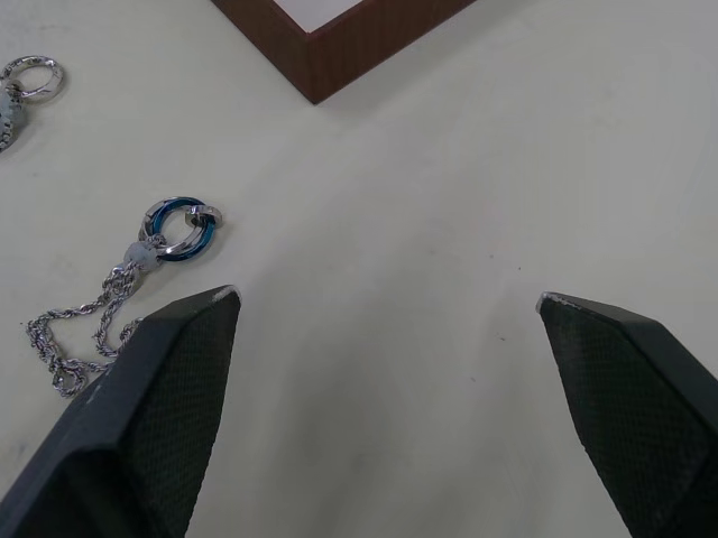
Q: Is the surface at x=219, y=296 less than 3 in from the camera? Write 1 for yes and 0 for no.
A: 0
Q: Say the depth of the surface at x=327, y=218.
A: About 5.4 in from the camera.
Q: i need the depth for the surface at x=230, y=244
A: Looks like 5.2 in.
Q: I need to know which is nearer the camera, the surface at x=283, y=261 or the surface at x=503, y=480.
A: That would be the surface at x=503, y=480.
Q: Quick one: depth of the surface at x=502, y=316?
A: That's 5.0 in.
